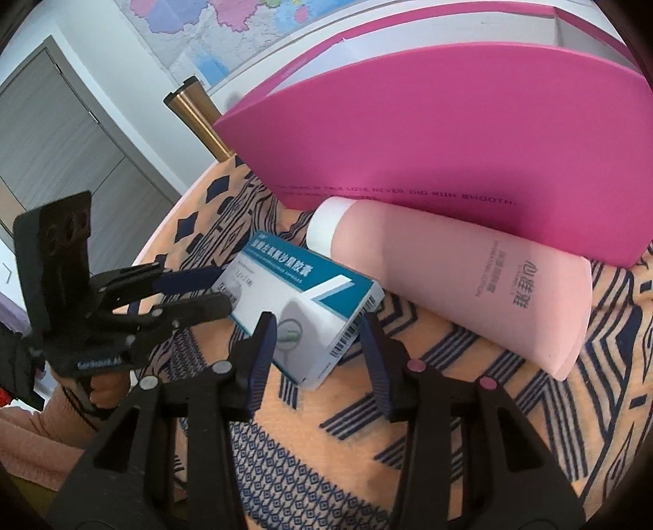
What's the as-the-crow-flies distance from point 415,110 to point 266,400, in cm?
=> roughly 16.3 cm
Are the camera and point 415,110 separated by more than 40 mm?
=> Yes.
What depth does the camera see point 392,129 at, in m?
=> Its depth is about 0.097 m.
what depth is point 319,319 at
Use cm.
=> I'd say 12.5 cm.
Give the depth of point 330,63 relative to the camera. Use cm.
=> Roughly 23.8 cm.
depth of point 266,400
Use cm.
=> It's about 12.7 cm away.
